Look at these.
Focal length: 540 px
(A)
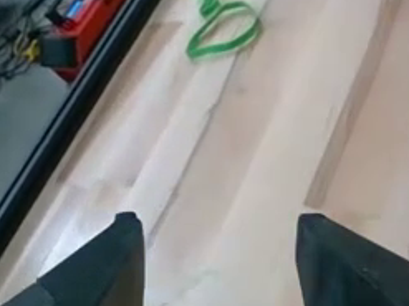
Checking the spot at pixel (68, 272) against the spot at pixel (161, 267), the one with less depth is the spot at pixel (68, 272).
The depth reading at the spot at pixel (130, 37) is 0.489 m.
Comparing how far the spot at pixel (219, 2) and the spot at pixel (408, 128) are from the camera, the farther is the spot at pixel (219, 2).
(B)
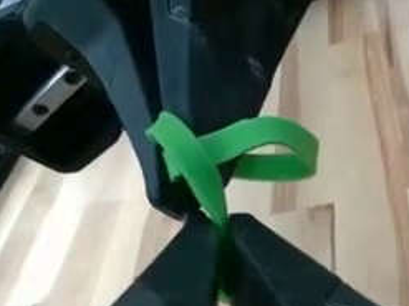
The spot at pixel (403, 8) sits 0.461 m from the camera.
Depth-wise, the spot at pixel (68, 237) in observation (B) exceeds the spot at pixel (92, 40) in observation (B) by 0.305 m.
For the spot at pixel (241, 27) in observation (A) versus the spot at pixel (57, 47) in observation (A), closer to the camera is the spot at pixel (241, 27) in observation (A).
